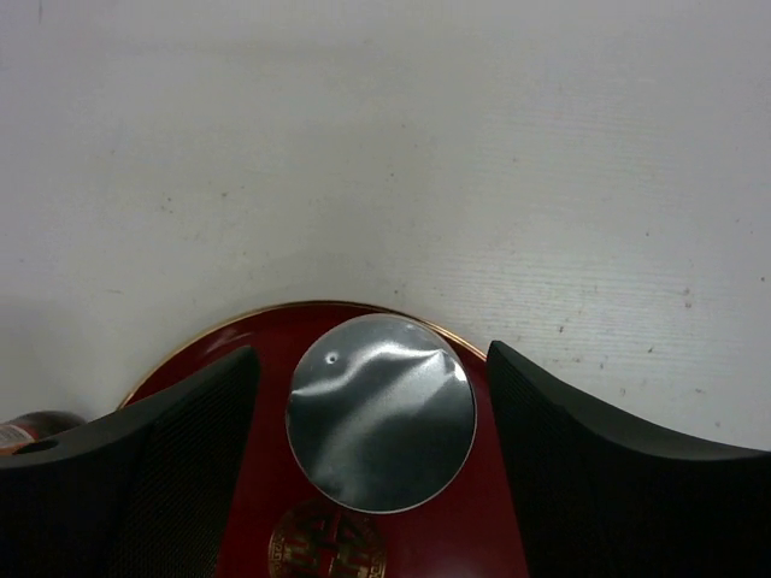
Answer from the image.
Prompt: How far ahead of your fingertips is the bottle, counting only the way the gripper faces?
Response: 1.4 inches

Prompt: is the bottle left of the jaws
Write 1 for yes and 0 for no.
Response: 1

